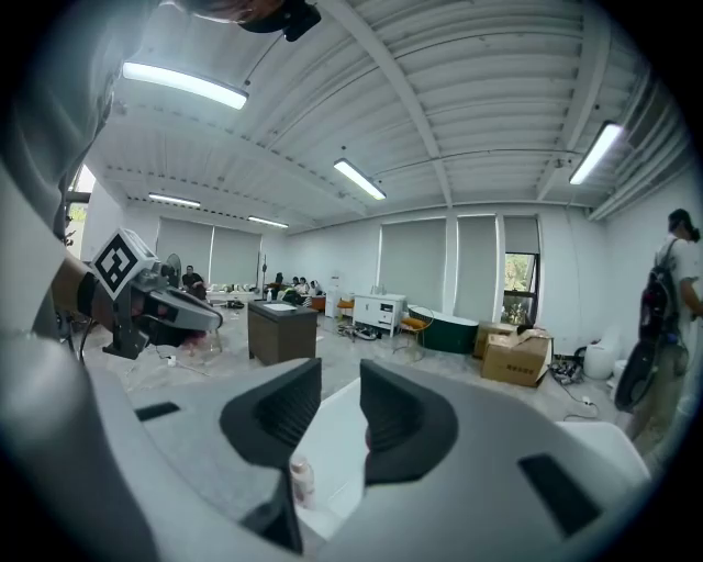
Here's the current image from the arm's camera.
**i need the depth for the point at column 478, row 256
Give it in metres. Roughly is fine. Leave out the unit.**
2.6

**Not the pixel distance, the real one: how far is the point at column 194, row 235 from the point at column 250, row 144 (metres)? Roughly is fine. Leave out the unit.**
3.7

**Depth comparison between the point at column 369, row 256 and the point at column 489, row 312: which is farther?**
point at column 369, row 256

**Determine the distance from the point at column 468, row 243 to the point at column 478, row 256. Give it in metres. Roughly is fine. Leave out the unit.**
0.3

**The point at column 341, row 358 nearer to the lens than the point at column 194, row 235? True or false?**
true

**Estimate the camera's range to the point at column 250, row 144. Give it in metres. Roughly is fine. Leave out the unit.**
1.6

